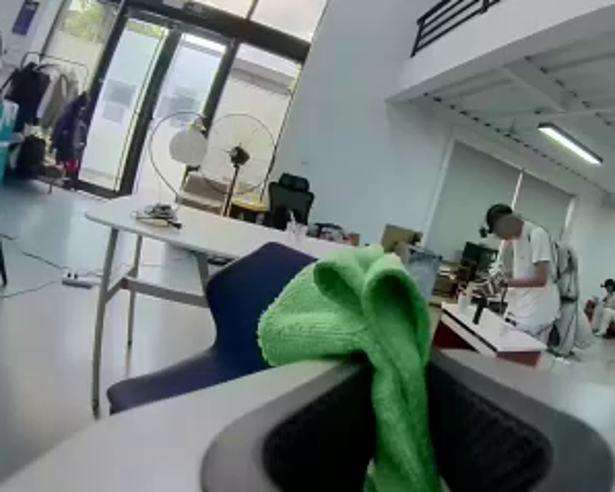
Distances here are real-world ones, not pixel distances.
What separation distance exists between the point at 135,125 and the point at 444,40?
147.18 inches

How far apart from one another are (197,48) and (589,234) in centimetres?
764.0

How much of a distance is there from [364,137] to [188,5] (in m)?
2.865

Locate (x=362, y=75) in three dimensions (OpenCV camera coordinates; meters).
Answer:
(0.634, -2.209, 3.636)

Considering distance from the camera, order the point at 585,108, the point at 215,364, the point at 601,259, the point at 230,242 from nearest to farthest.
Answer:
the point at 215,364
the point at 230,242
the point at 585,108
the point at 601,259

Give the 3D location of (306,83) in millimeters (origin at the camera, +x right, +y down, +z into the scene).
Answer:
(-82, -2001, 3607)

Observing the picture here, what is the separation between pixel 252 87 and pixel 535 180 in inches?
191.50

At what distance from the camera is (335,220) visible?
407.8 cm

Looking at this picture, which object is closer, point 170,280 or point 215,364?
point 215,364

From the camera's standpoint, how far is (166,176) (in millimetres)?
3892

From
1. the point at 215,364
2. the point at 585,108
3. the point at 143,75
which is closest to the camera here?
the point at 215,364

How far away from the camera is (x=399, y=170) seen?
13.220 ft

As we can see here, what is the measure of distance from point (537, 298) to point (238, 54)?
419.6 centimetres

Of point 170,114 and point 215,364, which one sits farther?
point 170,114

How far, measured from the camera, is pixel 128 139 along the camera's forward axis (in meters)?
3.677

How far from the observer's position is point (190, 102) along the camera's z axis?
145.38 inches

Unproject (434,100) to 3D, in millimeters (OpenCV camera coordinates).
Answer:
(1729, -2056, 3820)

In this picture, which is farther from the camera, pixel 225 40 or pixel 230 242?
pixel 225 40

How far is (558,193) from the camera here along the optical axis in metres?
4.508

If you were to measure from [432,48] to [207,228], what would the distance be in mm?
3009

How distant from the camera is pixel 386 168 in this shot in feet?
13.099

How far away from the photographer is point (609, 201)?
4.304m

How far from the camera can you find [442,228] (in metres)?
4.384
